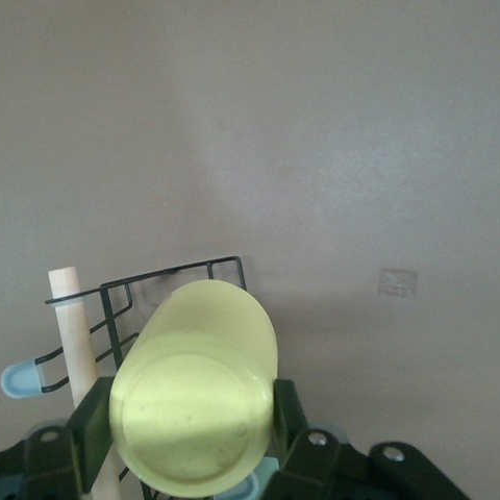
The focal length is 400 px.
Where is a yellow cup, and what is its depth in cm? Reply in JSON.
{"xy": [196, 388], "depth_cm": 12.9}
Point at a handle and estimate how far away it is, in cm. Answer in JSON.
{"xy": [74, 334], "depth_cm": 19.0}
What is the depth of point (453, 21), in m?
0.317
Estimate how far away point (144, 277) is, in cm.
36.2
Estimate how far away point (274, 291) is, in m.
0.348
